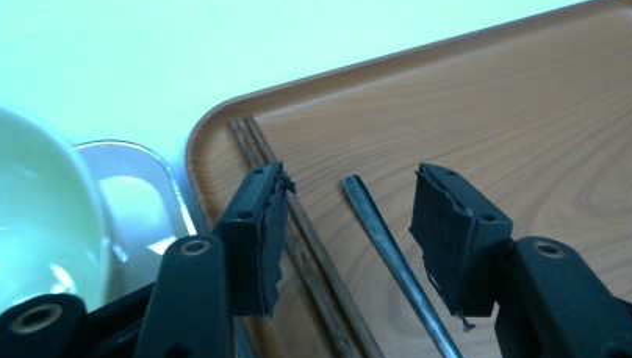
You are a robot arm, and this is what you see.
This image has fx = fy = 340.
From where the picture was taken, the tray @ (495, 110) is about 20 cm away.
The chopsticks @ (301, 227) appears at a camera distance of 15 cm.
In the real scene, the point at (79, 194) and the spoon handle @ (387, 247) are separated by 12 cm, point to point.
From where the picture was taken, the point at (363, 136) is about 18 cm away.
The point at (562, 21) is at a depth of 25 cm.
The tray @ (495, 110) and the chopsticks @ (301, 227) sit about 14 cm from each other.
